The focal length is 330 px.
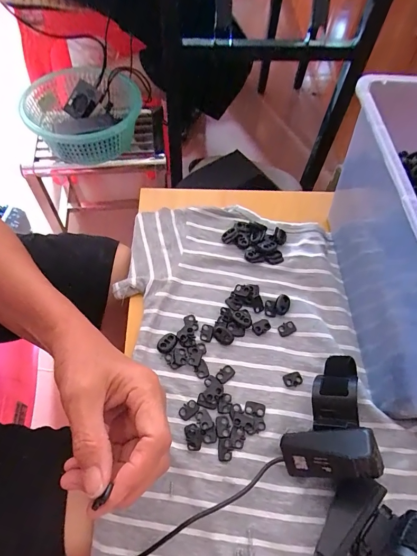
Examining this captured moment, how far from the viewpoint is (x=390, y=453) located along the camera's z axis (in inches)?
10.77

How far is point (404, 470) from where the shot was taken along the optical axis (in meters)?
0.262

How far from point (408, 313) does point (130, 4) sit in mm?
983

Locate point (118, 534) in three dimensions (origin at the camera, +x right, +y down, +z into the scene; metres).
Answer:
(-0.068, 0.195, 0.236)

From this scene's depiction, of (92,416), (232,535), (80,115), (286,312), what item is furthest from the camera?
(80,115)

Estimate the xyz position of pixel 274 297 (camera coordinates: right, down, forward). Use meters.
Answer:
(0.069, 0.022, 0.355)

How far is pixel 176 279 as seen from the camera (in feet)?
1.183

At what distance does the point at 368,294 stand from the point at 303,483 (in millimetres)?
200

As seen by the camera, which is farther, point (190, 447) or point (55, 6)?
point (55, 6)

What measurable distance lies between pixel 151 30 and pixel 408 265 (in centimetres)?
88.6

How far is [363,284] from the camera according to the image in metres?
0.364

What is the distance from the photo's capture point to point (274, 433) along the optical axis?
0.282 metres

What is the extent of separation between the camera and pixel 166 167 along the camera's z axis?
801mm

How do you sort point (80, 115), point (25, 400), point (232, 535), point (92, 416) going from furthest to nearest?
point (80, 115), point (25, 400), point (232, 535), point (92, 416)

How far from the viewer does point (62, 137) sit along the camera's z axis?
653mm

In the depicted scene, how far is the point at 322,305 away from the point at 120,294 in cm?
21.3

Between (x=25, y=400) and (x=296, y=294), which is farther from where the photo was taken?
(x=25, y=400)

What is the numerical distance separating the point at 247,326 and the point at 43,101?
2.548 ft

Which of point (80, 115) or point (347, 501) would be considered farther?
point (80, 115)

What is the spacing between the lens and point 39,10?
2.683ft

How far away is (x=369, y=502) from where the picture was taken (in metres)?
0.236

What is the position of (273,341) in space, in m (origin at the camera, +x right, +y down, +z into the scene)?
(0.064, 0.064, 0.331)

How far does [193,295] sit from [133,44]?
760 millimetres
